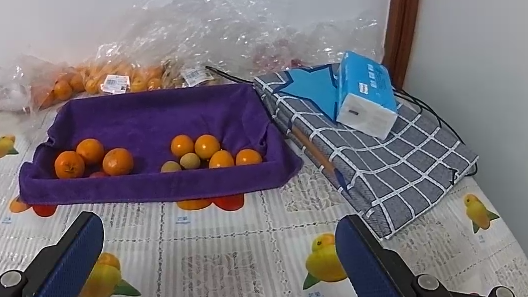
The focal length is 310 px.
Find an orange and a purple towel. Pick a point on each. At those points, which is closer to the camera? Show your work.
Orange: at (118, 162), depth ≈ 37.9 cm
Purple towel: at (140, 122), depth ≈ 49.7 cm
Depths: 37.9 < 49.7
Closer: orange
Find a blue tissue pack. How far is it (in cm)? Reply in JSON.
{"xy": [367, 104], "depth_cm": 40.3}
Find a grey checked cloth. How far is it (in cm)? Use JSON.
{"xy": [395, 178], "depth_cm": 34.6}
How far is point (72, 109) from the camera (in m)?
0.494
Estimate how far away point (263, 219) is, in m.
0.340
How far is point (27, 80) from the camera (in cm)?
44.9
